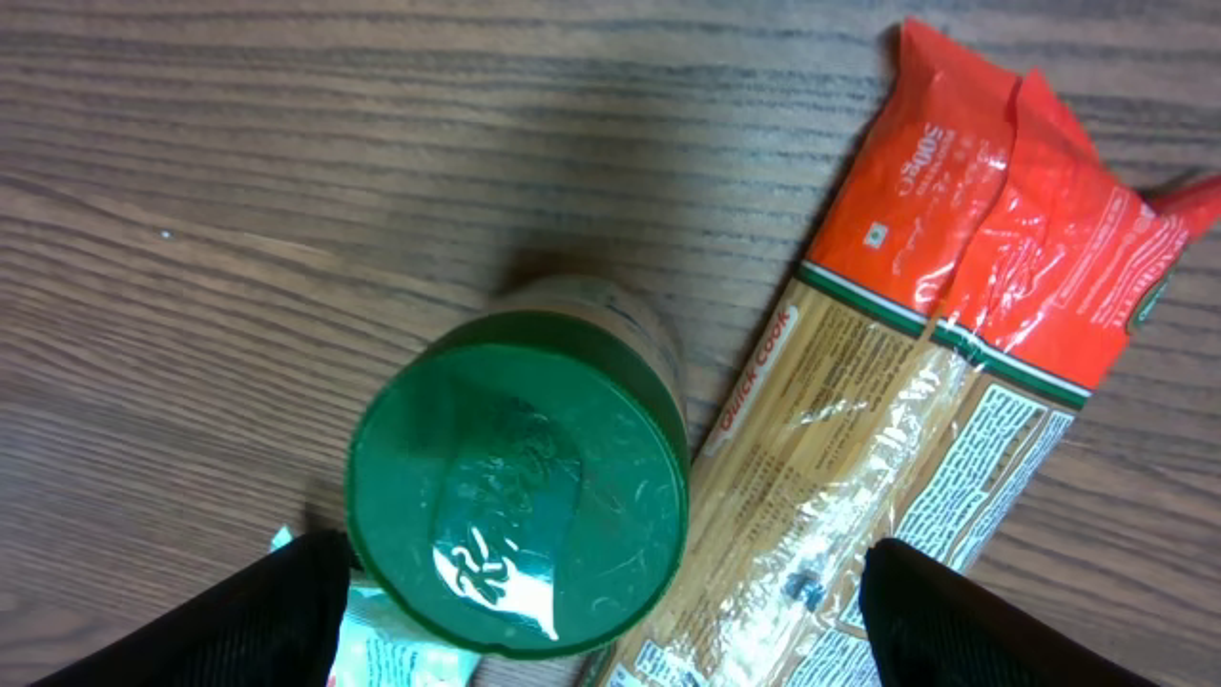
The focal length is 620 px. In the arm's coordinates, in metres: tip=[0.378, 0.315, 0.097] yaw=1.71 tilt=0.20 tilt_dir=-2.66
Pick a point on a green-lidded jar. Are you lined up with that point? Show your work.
Green-lidded jar: at (519, 457)
Where the gripper would land: (611, 510)
Error right in the image ≈ -0.016 m
Error up in the image ≈ 0.009 m
Image right, in the arm's axes = (cos(yaw), sin(yaw)) = (cos(1.71), sin(1.71)) = (-0.139, 0.990)
Image up, in the arm's axes = (-sin(yaw), cos(yaw)) = (-0.990, -0.139)
Move = error right × image right + error up × image up = -0.016 × (-0.139, 0.990) + 0.009 × (-0.990, -0.139) = (-0.007, -0.017) m
Goal = tip + move = (0.378, 0.315) + (-0.007, -0.017) = (0.371, 0.298) m
Distance to move = √((-0.007)² + (-0.017)²) = 0.018 m
Lined up (within 0.02 m)? 0.018 < 0.02, so yes
